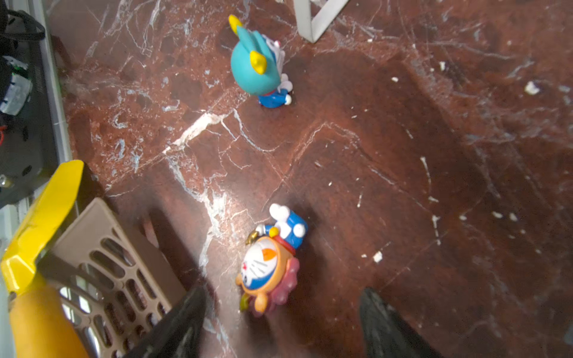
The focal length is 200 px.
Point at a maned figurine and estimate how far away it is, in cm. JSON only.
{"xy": [257, 57], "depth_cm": 9.1}
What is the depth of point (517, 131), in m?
0.103
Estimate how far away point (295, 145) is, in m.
0.129
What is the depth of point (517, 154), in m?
0.101
